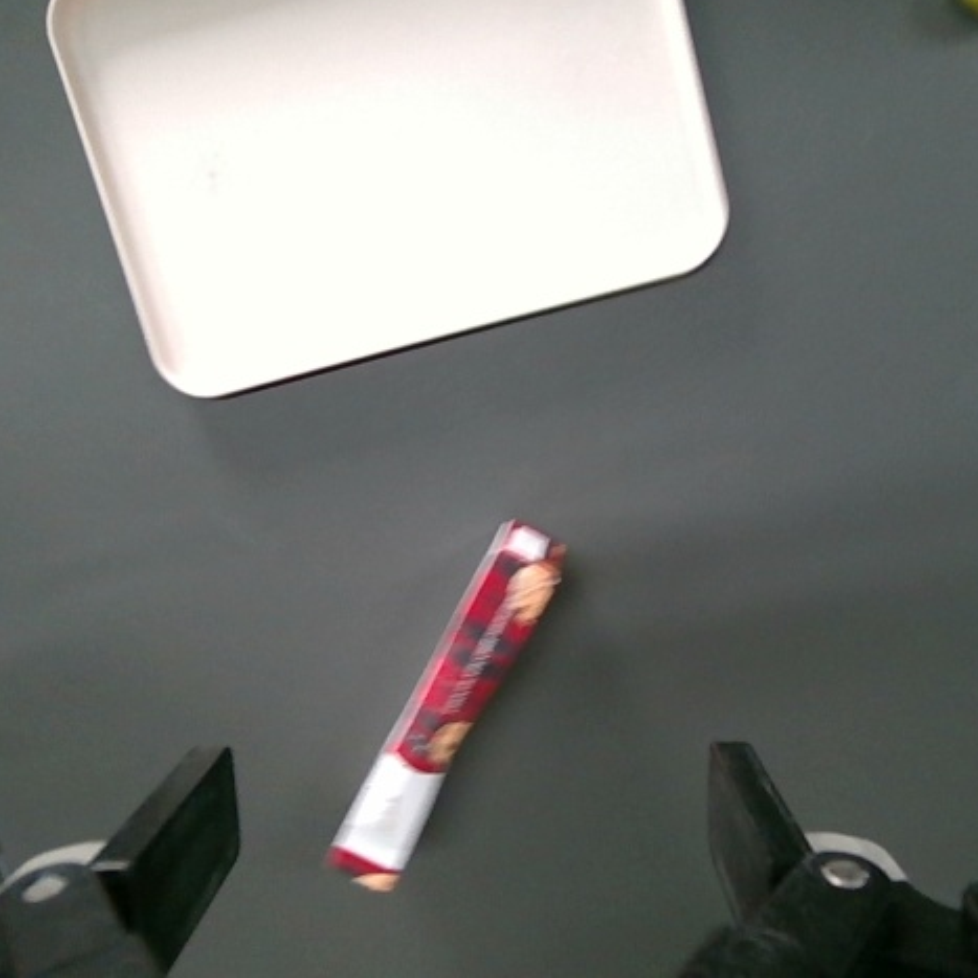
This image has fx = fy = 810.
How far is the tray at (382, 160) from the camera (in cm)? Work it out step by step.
Actual size ≈ 38.4 cm
Edge pixels: (101, 198), (691, 42)
Size in pixels = √((691 − 101)² + (198 − 42)²) = 610 px
Depth = focal length × actual size ÷ size in pixels = 810 × 38.4 ÷ 610 = 51.0 cm
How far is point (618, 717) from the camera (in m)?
0.58
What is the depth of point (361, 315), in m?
0.54
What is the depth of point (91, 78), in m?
0.51
